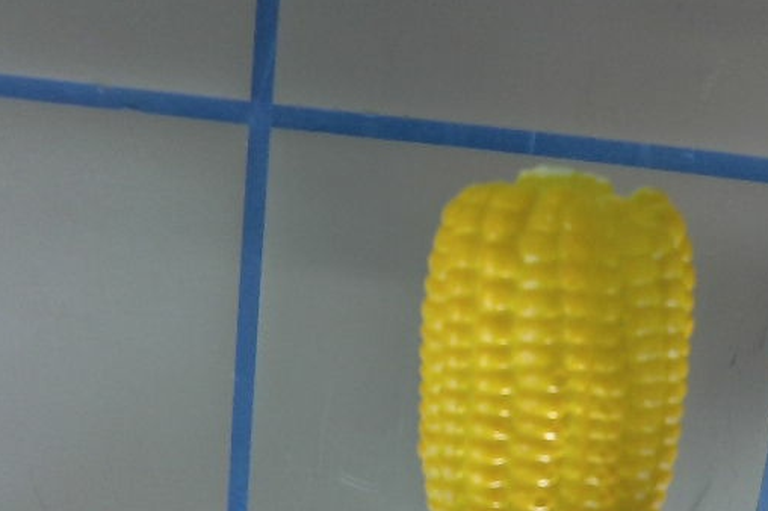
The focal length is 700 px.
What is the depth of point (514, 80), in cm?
28.5
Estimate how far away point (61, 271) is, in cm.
31.9
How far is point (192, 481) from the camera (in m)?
0.33
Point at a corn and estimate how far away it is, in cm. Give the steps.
Position in the image: (557, 330)
Edge pixels: (421, 416), (679, 425)
Size in pixels = sqrt((679 - 421)^2 + (425 - 416)^2) = 258 px
True size ≈ 4.5 cm
Distance = focal length * true size / size in pixels = 700 * 4.5 / 258 = 12.2 cm
